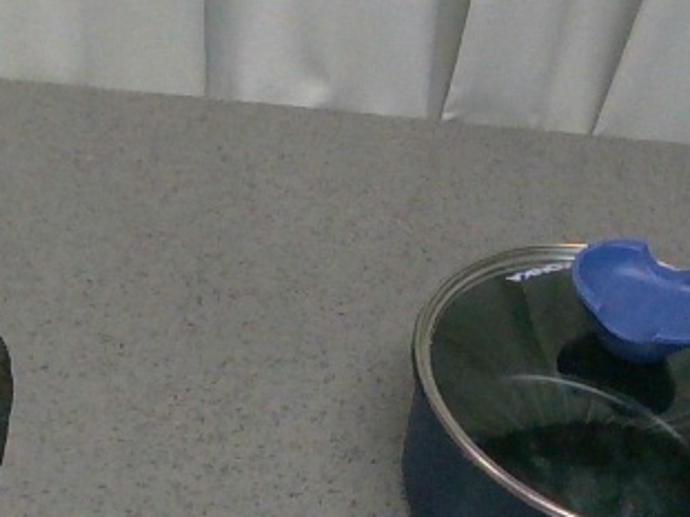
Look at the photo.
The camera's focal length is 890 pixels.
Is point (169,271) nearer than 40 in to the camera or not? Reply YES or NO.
YES
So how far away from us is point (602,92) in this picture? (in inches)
Maybe 28.2 in.
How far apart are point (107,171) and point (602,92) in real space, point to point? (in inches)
15.5 in
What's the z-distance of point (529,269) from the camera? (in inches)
Somewhere near 16.9 in.
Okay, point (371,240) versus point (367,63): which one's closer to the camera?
Point (371,240) is nearer.
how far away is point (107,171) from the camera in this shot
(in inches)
That's 24.5 in.
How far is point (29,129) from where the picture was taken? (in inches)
Point (29,129) sits about 26.0 in away.
